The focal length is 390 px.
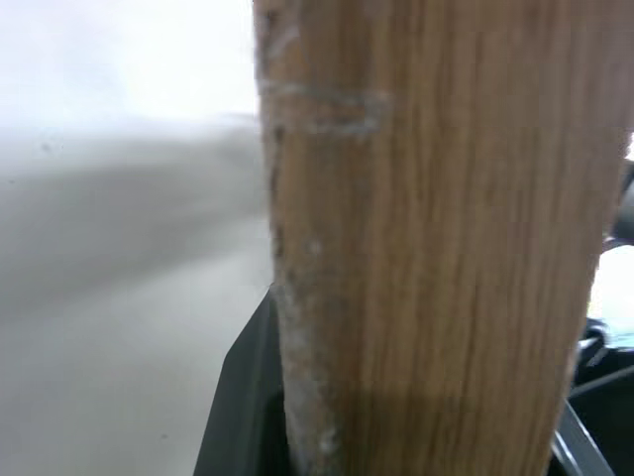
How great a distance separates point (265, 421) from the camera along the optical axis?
58mm

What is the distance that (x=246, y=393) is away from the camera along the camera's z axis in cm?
6.1

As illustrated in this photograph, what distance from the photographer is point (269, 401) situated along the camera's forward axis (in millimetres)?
60

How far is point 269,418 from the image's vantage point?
59 millimetres

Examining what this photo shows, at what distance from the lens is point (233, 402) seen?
0.061m

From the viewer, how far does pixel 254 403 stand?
59 millimetres

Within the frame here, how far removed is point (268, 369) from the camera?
62 millimetres
